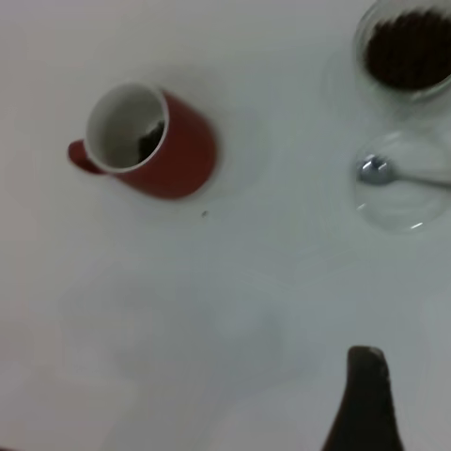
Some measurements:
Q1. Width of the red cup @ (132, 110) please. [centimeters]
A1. 11.1

